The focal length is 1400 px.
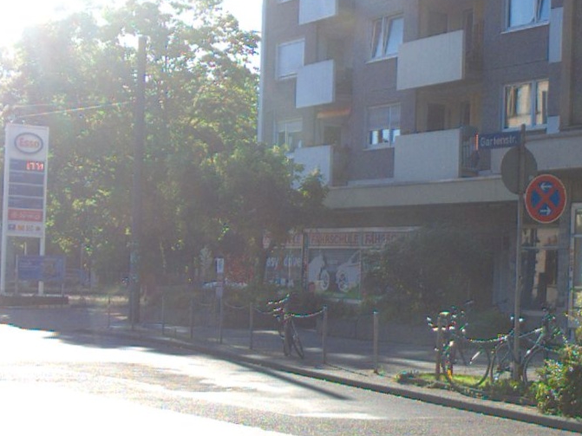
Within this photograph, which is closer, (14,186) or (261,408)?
(261,408)

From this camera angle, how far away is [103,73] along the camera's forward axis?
219 feet

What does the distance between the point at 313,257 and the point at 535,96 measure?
12.9 m

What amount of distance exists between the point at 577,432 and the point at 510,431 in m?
0.71

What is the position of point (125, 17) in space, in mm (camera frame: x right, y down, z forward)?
(-7513, -8717, 65296)

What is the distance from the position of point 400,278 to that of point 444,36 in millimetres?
10609

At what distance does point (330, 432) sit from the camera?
1399 centimetres

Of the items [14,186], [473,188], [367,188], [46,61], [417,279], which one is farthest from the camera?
[46,61]

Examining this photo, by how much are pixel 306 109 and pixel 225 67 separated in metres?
20.6

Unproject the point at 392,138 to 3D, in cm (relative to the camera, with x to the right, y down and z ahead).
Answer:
(330, -246, 4536)

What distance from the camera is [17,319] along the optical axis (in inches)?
1850

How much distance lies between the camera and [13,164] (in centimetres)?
6051

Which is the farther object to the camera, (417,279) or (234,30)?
(234,30)

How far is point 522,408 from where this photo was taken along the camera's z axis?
16498mm

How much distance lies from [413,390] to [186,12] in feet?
185

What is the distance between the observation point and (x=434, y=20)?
147 feet

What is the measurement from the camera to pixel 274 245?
4401 centimetres

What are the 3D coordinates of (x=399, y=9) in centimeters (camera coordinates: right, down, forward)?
(348, -634, 4495)

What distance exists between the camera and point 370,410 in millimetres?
16906

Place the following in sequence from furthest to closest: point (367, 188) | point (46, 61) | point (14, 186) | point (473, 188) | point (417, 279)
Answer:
point (46, 61), point (14, 186), point (367, 188), point (473, 188), point (417, 279)

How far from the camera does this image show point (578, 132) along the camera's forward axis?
84.6ft

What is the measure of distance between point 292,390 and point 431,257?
1398 centimetres

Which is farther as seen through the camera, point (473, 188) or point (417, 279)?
point (473, 188)
